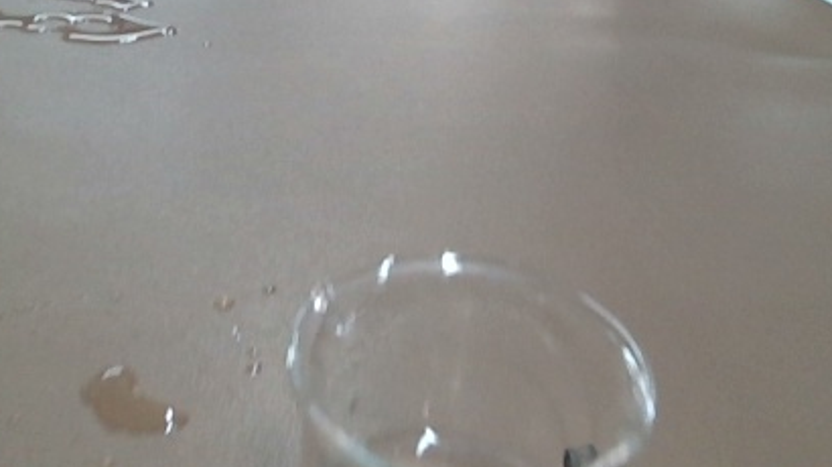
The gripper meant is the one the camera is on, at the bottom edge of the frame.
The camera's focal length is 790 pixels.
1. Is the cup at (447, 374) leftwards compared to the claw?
no
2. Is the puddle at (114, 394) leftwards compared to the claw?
yes
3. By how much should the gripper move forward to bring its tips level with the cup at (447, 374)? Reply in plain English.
The cup at (447, 374): 3.1 cm.
